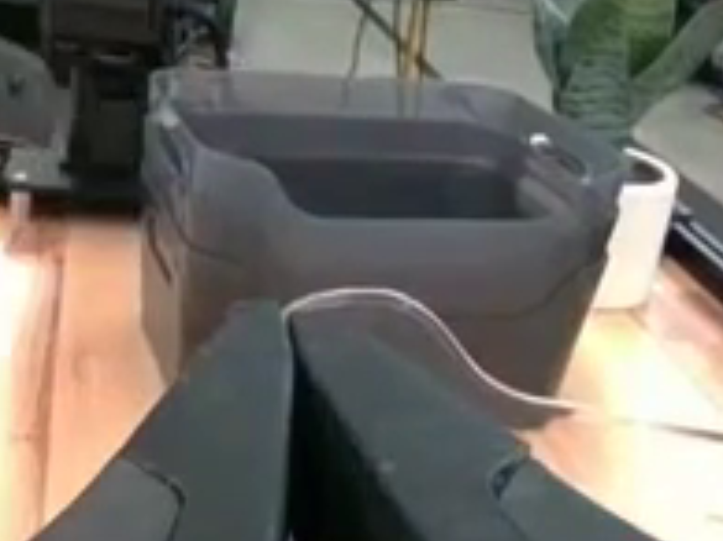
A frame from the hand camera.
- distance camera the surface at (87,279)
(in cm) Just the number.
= 63.5
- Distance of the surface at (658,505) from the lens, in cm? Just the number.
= 53.3
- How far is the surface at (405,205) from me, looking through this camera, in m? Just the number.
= 0.669
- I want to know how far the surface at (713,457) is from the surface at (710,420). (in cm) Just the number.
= 3.2
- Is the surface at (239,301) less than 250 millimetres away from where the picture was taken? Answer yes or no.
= no
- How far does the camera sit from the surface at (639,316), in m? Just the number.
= 0.708
